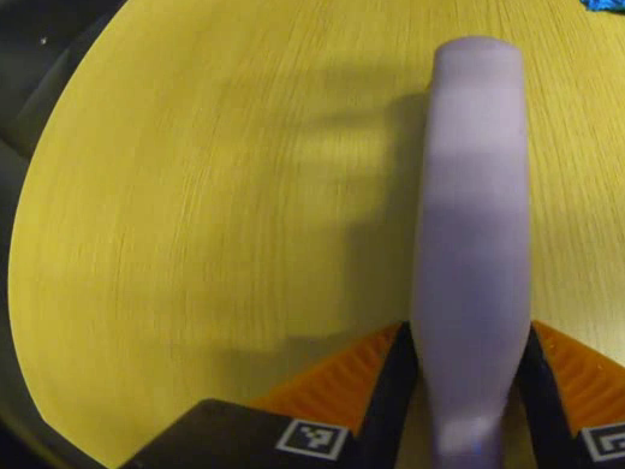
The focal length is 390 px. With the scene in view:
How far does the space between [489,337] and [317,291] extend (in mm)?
86

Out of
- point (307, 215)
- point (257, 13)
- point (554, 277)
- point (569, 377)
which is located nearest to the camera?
point (569, 377)

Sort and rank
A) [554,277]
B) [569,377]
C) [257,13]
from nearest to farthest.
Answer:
[569,377] < [554,277] < [257,13]

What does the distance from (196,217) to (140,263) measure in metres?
0.055

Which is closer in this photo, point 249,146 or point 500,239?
point 500,239

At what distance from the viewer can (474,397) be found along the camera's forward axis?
4.15 inches

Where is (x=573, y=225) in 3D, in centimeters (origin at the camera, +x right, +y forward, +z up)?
(11.0, 13.8, 0.1)

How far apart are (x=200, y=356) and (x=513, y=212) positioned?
0.563ft

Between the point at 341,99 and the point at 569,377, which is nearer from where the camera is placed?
the point at 569,377

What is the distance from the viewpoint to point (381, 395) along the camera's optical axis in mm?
103

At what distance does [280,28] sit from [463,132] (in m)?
0.194

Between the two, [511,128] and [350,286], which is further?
[350,286]

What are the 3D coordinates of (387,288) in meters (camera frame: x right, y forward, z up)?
(0.031, 0.163, -0.026)

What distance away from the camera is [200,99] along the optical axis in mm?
247

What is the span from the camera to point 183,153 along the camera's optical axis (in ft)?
0.770

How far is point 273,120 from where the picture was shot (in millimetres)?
214

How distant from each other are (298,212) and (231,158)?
0.199 feet

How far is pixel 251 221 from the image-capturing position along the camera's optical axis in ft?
0.651

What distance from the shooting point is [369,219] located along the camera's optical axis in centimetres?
17.5

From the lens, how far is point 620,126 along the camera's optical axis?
13.7cm

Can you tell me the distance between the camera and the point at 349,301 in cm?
16.8

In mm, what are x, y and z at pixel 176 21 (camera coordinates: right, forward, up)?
(-153, 305, 211)

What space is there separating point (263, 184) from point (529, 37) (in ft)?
0.595
